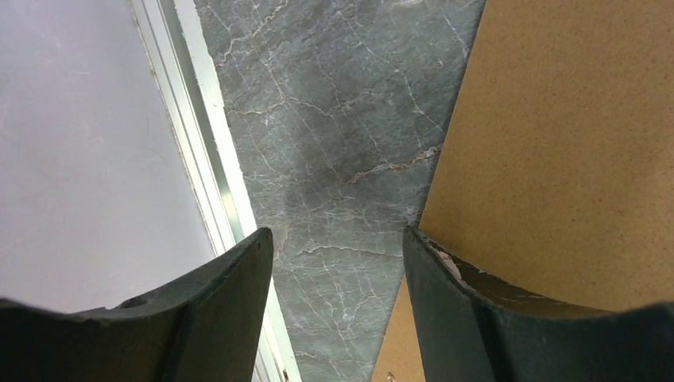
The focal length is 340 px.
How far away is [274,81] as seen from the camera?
14.2 centimetres

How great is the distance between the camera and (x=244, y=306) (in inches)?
4.11

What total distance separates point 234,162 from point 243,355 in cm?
9.4

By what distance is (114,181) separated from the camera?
0.644ft

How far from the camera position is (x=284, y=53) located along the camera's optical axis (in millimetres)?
136

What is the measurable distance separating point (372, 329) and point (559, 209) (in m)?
0.11

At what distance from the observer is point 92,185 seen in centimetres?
18.5

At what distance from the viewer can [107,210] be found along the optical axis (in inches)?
7.57

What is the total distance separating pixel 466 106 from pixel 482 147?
0.053 ft

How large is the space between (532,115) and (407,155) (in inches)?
1.79

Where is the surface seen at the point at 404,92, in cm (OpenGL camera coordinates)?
(2.3, 3.7, -12.7)

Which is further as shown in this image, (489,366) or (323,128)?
(323,128)

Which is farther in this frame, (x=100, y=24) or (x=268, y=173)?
(x=100, y=24)

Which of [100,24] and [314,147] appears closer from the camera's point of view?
[314,147]

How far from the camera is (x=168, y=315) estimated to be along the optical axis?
6.1 cm

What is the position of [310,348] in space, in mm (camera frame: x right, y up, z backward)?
(-19, -93, -205)

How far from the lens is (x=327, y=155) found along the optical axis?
148 mm
